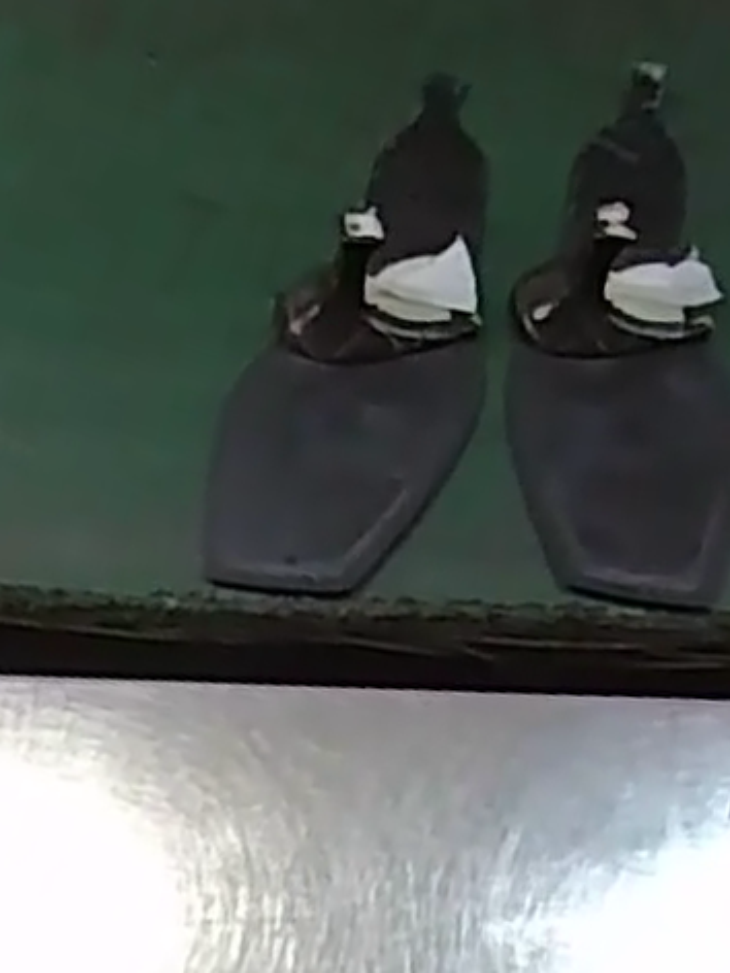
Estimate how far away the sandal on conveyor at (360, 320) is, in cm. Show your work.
Opposite edges: (467, 89), (211, 582)
Physical span ≈ 20.6 cm
Apparent span = √((467 - 211)² + (582 - 89)²) = 556 px
Focal length ≈ 1430 px
Distance from the camera = focal length · physical span / apparent span = 1430 · 20.6 / 556 = 53.0 cm
